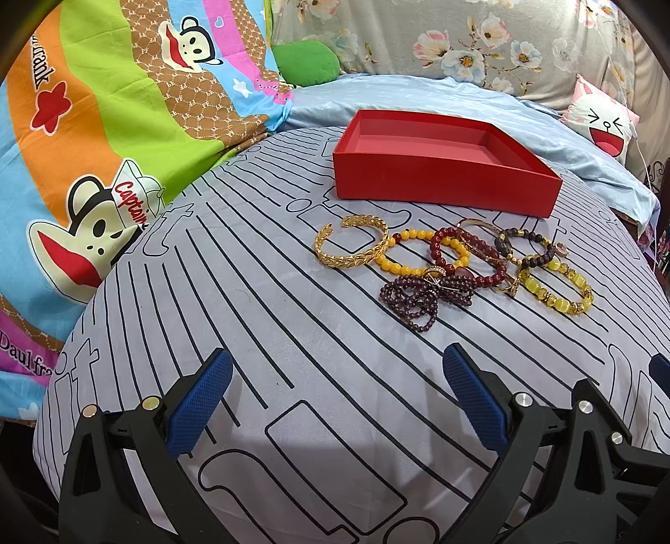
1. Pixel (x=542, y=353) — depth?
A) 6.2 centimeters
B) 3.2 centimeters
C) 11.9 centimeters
C
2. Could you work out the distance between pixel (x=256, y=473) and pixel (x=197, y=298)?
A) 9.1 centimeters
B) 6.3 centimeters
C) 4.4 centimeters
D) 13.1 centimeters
D
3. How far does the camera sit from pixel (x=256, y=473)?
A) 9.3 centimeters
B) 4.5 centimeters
A
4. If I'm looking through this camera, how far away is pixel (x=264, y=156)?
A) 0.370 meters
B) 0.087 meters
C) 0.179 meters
A
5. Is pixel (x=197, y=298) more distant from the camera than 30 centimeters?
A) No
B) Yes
A
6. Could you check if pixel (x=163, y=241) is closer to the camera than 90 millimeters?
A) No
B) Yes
A
